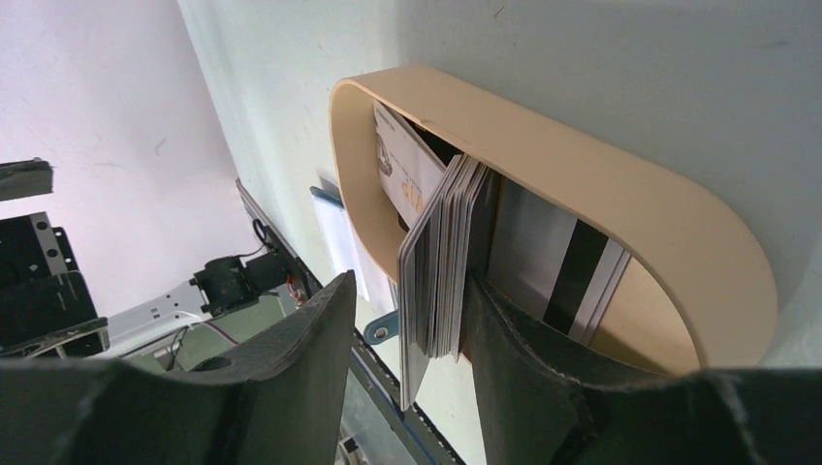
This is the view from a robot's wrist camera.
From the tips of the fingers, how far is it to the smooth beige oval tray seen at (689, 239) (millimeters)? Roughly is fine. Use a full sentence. The gap between the jaw tips and the smooth beige oval tray is about 86 mm.
